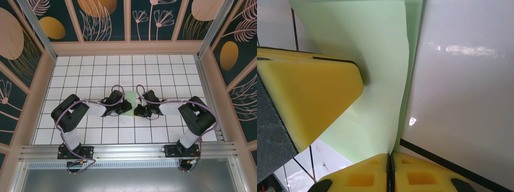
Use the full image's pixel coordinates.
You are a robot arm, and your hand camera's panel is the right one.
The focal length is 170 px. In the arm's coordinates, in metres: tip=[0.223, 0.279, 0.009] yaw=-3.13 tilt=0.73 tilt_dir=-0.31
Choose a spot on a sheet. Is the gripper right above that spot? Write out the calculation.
Sheet: pixel (379, 80)
Spot straight below the gripper: (392, 160)
Gap right in the picture ≈ -0.006 m
Gap up in the picture ≈ 0.044 m
Picture right, in the arm's axes = (cos(yaw), sin(yaw)) = (cos(-3.13), sin(-3.13)) = (-1.000, -0.012)
Picture up, in the arm's axes = (-sin(yaw), cos(yaw)) = (0.012, -1.000)
Move = gap right × picture right + gap up × picture up = -0.006 × (-1.000, -0.012) + 0.044 × (0.012, -1.000) = (0.007, -0.044) m
Goal = tip + move = (0.223, 0.279) + (0.007, -0.044) = (0.230, 0.235) m
Length of the move = √(0.007² + (-0.044)²) = 0.045 m
Lined up (within 0.02 m)? 0.045 ≥ 0.02, so no
